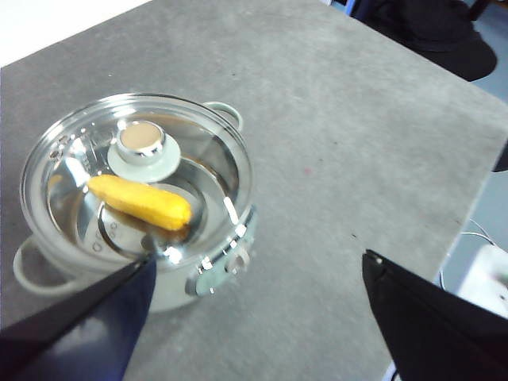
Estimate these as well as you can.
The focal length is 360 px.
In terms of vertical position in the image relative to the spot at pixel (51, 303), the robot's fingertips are further up.
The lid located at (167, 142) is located 26.6 centimeters from the end effector's fingertips.
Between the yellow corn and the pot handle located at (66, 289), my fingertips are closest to the pot handle.
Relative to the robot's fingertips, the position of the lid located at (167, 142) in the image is higher.
